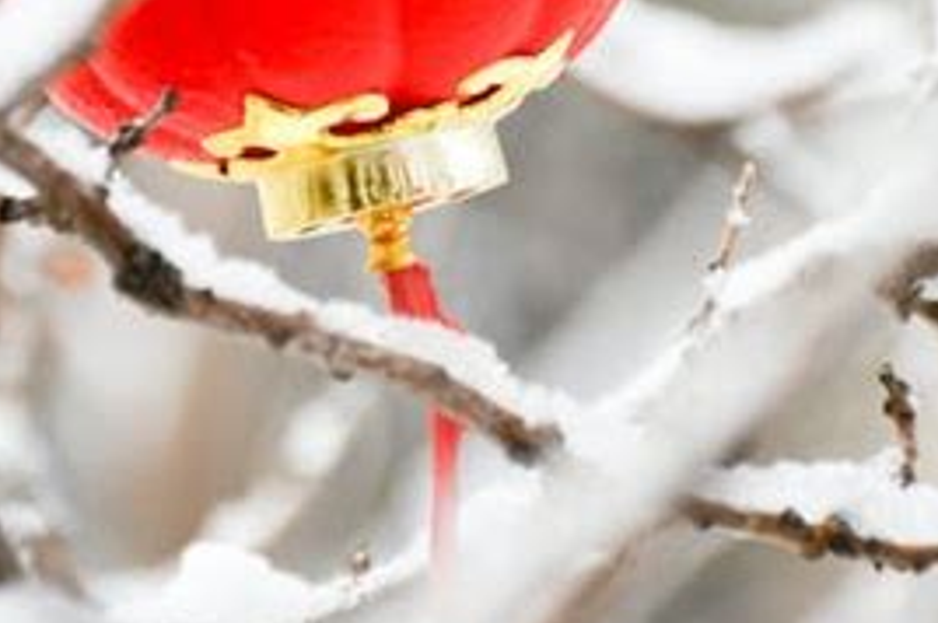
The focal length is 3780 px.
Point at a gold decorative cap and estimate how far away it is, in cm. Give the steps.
Position in the image: (376, 148)
Edge pixels: (187, 169), (561, 68)
Size in the image = sqrt((561 - 187)^2 + (169 - 68)^2) = 387 px
Physical size: about 4.8 cm
Depth = focal length * physical size / size in the image = 3780 * 4.8 / 387 = 46.9 cm
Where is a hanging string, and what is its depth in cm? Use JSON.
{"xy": [442, 428], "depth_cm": 44.7}
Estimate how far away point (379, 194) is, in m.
0.469
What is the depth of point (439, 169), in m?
0.473
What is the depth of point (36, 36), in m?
0.355
